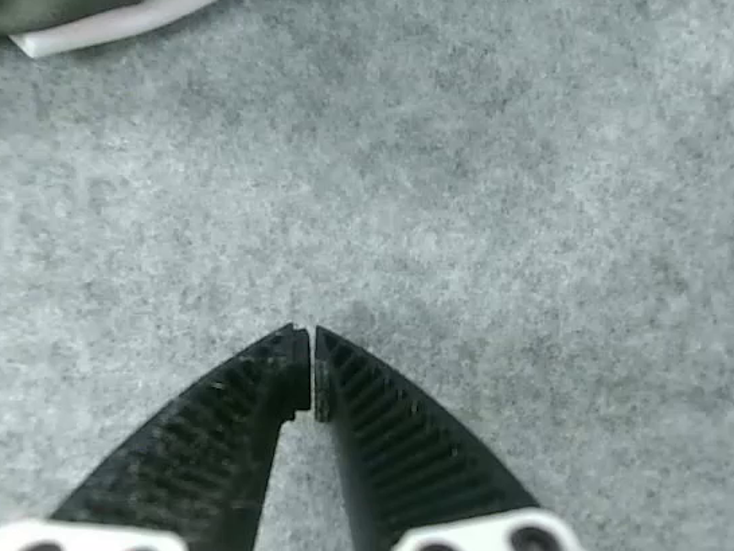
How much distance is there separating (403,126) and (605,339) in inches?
2.60

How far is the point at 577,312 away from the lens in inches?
5.51

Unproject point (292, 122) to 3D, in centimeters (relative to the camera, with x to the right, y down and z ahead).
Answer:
(-1.7, -3.5, 13.8)

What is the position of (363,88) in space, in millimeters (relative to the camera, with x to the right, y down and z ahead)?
(-1, -43, 139)

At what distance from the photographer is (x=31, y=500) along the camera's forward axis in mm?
131

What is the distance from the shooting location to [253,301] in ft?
0.445

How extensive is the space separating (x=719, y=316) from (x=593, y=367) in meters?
0.031

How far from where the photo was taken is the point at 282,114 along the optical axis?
0.138 metres

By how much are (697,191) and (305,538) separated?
0.384 feet

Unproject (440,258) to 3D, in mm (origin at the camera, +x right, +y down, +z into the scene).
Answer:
(17, -4, 139)

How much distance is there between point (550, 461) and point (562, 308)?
1.34 inches

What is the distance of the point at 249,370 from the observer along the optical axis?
110 mm

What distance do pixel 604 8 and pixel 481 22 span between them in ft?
0.094

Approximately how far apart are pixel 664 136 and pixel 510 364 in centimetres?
6.3

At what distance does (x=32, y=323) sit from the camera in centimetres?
13.3

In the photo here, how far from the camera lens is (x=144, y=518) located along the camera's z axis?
0.076m

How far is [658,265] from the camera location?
0.463ft

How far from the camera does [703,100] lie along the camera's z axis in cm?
14.3
